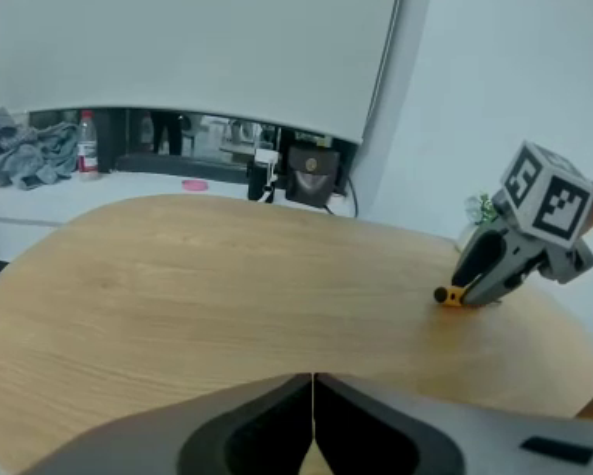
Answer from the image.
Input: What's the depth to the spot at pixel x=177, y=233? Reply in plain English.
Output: About 306 millimeters from the camera.
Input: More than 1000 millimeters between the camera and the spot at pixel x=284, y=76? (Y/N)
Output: N
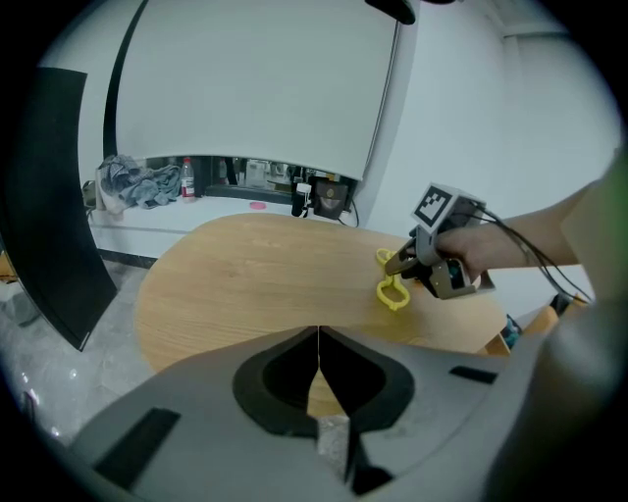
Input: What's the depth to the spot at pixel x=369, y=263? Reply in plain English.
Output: About 328 millimeters from the camera.
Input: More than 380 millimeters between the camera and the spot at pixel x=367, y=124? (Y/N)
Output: Y
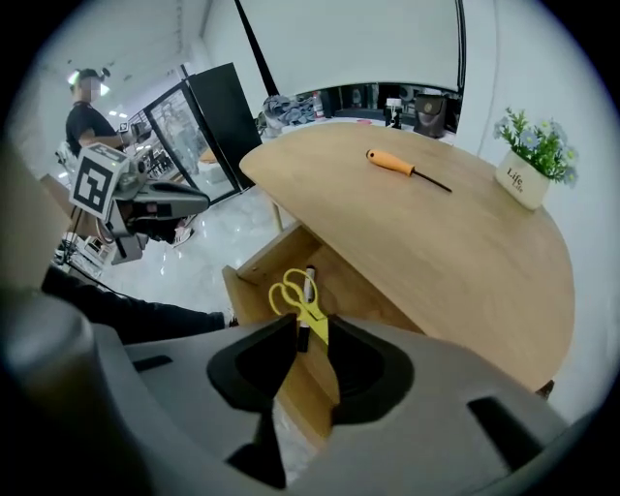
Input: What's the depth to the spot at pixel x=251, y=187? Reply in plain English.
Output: About 1279 millimeters from the camera.
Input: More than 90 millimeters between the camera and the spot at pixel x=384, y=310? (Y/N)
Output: Y
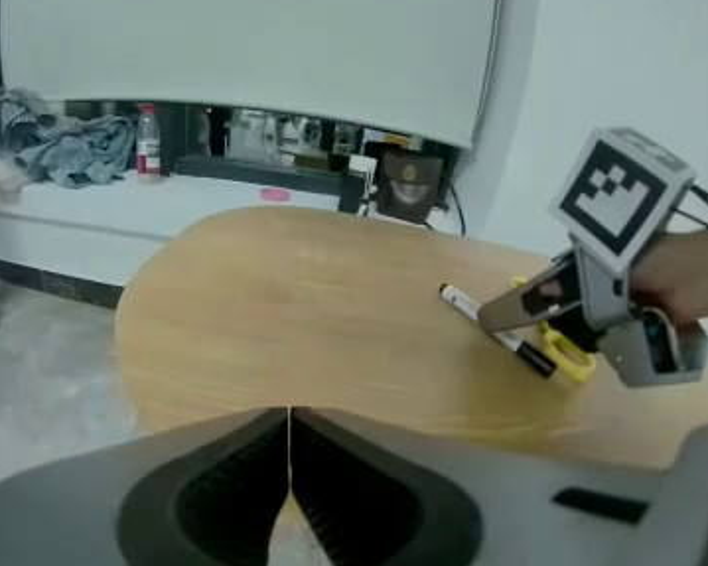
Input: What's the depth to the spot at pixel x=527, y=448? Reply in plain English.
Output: About 180 millimeters from the camera.
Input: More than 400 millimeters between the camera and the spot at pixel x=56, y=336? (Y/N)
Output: Y
